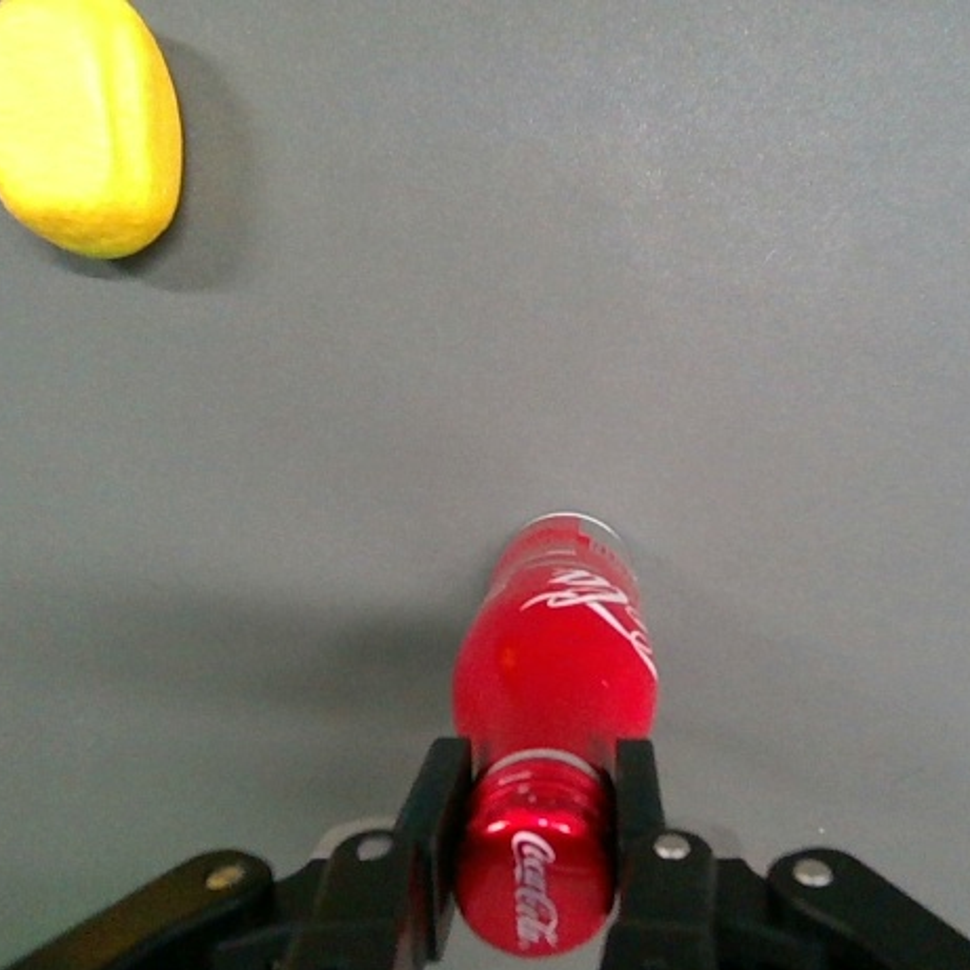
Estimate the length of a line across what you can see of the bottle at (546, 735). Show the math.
True size ≈ 4.0 cm
Opposite edges: (461, 735), (647, 735)
Size in pixels = 647 - 461 = 186 px
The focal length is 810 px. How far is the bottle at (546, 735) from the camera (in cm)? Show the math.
Distance = focal length · true size / size in pixels = 810 · 4.0 / 186 = 17.4 cm
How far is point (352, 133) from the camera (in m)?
0.28
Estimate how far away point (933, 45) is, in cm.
28.1
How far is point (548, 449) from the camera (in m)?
0.30
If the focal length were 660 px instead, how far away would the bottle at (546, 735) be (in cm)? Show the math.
Distance = focal length · true size / size in pixels = 660 · 4.0 / 186 = 14.2 cm
